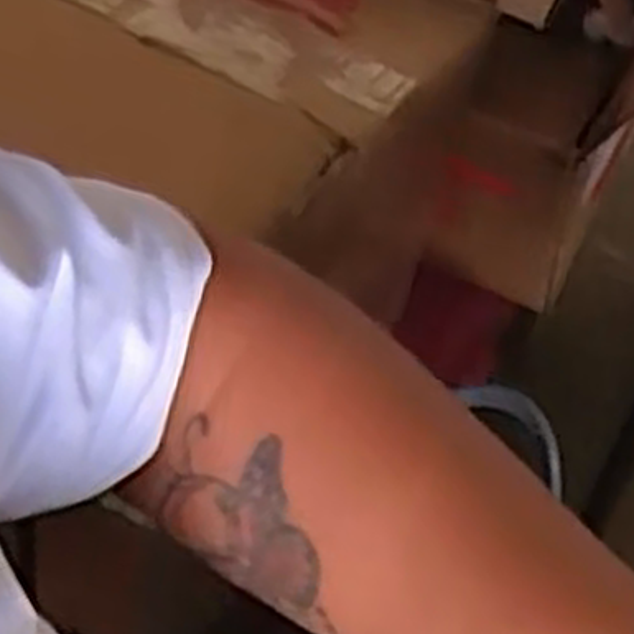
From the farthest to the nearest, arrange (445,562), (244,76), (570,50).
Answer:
(570,50)
(244,76)
(445,562)

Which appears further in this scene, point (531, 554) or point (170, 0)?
point (170, 0)

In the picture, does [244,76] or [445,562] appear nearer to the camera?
[445,562]

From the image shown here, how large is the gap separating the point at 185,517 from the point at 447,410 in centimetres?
8.3

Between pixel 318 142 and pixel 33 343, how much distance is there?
1.127ft

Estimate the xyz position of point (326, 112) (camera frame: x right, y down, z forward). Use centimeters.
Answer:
(0.5, -10.5, 64.0)

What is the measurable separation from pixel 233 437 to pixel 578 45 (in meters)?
0.63

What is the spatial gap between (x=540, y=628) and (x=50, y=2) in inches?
18.64

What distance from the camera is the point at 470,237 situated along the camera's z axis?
3.123ft

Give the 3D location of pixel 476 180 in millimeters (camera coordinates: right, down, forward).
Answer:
(116, -99, 907)

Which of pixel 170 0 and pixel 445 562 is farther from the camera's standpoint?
pixel 170 0

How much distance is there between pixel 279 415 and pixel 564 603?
0.302 ft

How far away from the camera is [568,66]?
892 mm

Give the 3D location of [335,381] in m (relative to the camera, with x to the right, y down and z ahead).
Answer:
(0.005, 0.018, 0.360)

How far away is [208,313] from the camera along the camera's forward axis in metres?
0.37

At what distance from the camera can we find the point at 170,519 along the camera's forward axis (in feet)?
1.25

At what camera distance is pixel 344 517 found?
0.35 m

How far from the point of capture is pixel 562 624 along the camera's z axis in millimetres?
328

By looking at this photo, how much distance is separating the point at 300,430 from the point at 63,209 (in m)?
0.09

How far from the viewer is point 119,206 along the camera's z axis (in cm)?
37.7

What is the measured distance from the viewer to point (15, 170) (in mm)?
334

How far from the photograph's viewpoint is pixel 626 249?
137.6cm

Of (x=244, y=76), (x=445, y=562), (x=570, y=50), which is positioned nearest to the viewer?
(x=445, y=562)
